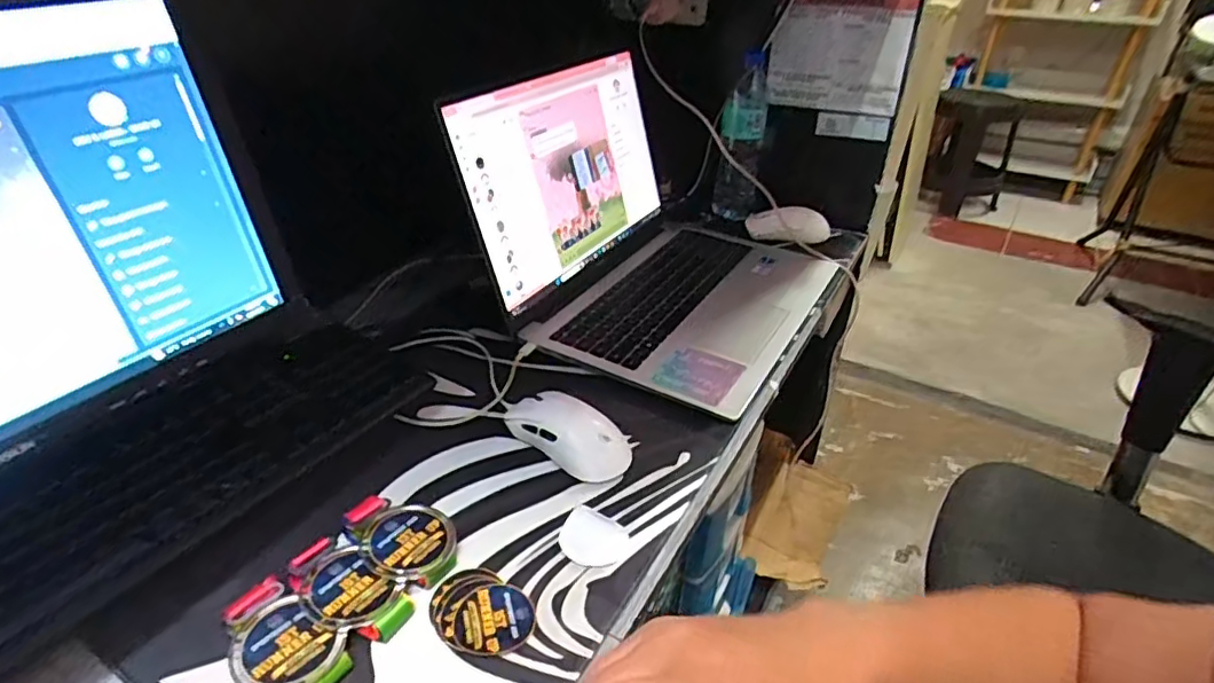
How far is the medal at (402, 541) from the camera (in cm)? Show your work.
Endpoints: (348, 532), (457, 533)
Physical size ≈ 7.7 cm
Size in pixels = sqrt((457 - 348)^2 + (533 - 532)^2) = 109 px
Focal length ≈ 640 px
Distance = focal length * physical size / size in pixels = 640 * 7.7 / 109 = 45.2 cm
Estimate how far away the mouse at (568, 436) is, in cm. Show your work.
Endpoints: (522, 399), (625, 472)
Physical size ≈ 10.9 cm
Size in pixels = sqrt((625 - 522)^2 + (472 - 399)^2) = 126 px
Distance = focal length * physical size / size in pixels = 640 * 10.9 / 126 = 55.4 cm
